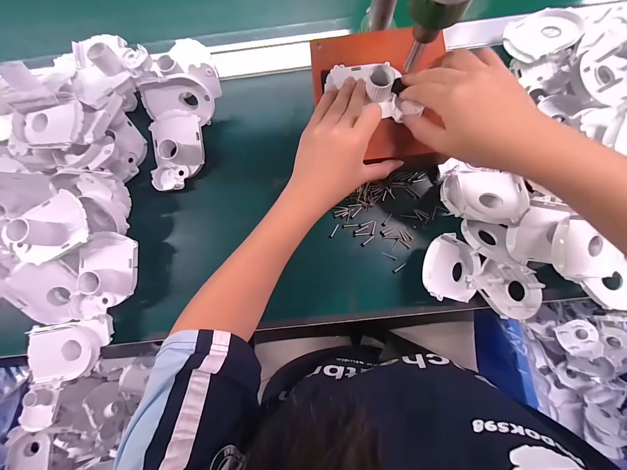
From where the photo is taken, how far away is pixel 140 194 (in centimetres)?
36.0

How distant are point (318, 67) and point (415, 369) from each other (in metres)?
0.339

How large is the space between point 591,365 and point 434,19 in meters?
0.863

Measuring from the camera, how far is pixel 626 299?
11.92 inches

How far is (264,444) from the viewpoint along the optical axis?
0.205 m

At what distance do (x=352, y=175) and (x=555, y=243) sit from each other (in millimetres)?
228

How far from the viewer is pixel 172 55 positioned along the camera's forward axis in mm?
356

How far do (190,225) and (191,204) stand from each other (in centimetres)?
2.9

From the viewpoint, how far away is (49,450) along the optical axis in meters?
0.521

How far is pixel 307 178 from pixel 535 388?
0.542 m

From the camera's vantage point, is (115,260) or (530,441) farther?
(115,260)

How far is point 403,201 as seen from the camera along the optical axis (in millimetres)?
352

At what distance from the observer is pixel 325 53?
30.7 cm

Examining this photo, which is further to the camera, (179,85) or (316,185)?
(179,85)

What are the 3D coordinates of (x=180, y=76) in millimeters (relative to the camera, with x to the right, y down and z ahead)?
(-164, -195, 333)

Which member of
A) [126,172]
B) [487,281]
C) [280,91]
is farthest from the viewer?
[280,91]

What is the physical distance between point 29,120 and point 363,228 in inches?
16.85

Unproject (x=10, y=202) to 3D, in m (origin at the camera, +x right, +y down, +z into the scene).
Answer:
(-0.348, -0.038, 0.311)

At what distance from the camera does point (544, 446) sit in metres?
0.178

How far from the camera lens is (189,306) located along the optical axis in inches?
11.71

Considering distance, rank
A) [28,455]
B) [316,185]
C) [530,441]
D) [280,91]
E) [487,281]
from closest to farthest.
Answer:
[530,441], [316,185], [487,281], [280,91], [28,455]

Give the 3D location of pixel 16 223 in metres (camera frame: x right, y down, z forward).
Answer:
(-0.307, -0.012, 0.279)

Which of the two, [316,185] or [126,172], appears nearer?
[316,185]
